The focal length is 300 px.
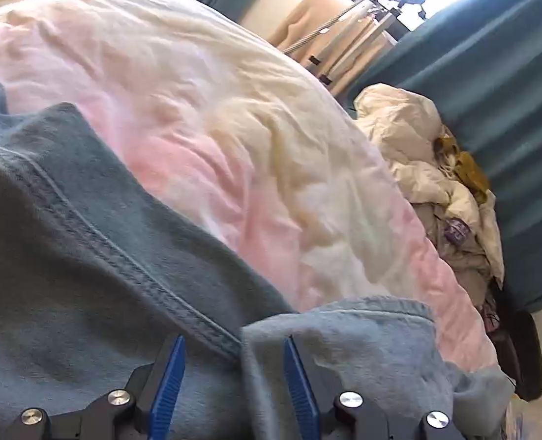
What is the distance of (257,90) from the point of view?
304 millimetres

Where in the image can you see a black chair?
(526, 352)

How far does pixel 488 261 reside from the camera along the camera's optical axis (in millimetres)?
901

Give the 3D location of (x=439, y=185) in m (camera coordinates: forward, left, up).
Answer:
(0.898, -0.568, 0.134)

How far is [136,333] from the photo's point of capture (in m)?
0.117

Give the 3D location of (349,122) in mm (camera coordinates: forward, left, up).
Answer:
(415, -116, 144)

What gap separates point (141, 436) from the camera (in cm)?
5.7

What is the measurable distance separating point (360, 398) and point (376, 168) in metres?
0.373

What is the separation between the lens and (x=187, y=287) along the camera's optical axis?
0.473 feet

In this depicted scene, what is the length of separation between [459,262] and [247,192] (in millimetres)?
968

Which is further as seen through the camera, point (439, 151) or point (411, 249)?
point (439, 151)

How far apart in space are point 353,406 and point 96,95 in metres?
0.241

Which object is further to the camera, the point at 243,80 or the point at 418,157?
the point at 418,157

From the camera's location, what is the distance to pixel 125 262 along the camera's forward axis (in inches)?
4.72

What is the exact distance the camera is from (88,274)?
0.106m

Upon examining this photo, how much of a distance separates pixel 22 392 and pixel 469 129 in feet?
5.093

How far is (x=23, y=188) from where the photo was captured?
8.9 cm

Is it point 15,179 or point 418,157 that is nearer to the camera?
point 15,179
